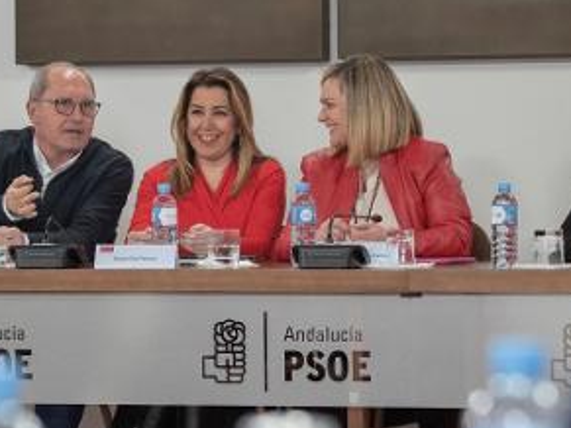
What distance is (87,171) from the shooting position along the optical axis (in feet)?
17.6

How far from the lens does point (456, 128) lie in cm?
600

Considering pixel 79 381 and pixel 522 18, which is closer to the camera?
pixel 79 381

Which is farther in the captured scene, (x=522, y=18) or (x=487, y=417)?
(x=522, y=18)

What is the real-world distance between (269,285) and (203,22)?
6.87ft

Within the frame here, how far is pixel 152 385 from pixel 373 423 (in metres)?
0.83

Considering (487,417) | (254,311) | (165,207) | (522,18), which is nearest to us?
(487,417)

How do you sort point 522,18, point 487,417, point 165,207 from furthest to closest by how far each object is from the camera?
point 522,18 → point 165,207 → point 487,417

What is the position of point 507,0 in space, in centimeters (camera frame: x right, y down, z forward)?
(77, -73, 595)

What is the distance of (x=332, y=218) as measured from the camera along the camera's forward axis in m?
4.94

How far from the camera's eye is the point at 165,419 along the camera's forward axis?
468 cm

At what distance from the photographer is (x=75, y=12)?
20.3 feet

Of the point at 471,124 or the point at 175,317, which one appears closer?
the point at 175,317

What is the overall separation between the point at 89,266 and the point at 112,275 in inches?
13.4

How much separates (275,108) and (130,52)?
566 mm

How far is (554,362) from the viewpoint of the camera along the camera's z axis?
4.14 metres

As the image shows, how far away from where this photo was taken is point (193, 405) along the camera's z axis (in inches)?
167

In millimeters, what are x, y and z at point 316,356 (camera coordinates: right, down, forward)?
(76, 345, 4186)

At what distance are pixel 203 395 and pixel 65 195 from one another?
1.34m

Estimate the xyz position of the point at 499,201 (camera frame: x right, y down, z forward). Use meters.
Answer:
(0.60, -0.04, 4.83)

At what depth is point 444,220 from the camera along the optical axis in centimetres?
506

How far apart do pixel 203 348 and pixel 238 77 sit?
1763 millimetres

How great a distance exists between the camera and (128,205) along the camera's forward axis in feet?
20.2
